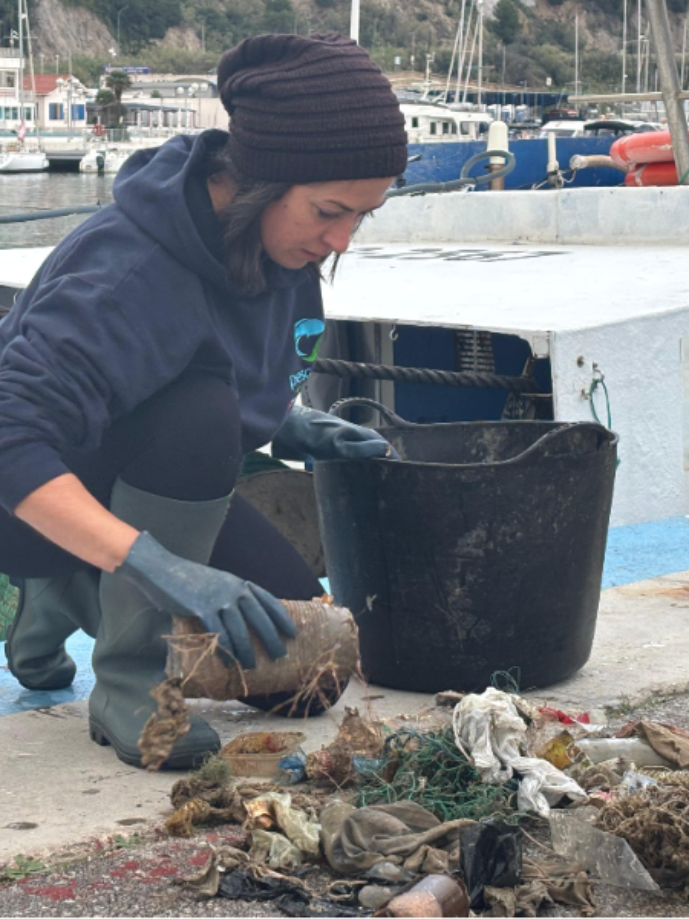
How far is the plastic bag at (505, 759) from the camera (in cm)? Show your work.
Opposite edges: (462, 696), (550, 812)
Actual span ≈ 25.7 cm
Apparent span = √((550 − 462)² + (812 − 696)²) = 146 px
Focal length ≈ 1400 px
Distance from the camera = focal length × actual span ÷ apparent span = 1400 × 25.7 ÷ 146 = 246.4 cm
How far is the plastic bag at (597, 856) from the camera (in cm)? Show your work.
Opposite edges: (549, 825), (659, 888)
Actual span ≈ 20.2 cm
Apparent span = √((659 − 549)² + (888 − 825)²) = 127 px
Distance from the camera = focal length × actual span ÷ apparent span = 1400 × 20.2 ÷ 127 = 222.7 cm
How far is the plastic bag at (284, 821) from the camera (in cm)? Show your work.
Opposite edges: (245, 803), (319, 839)
Actual span ≈ 13.6 cm
Apparent span = √((319 − 245)² + (839 − 803)²) = 82 px
Distance from the camera = focal length × actual span ÷ apparent span = 1400 × 13.6 ÷ 82 = 232.2 cm
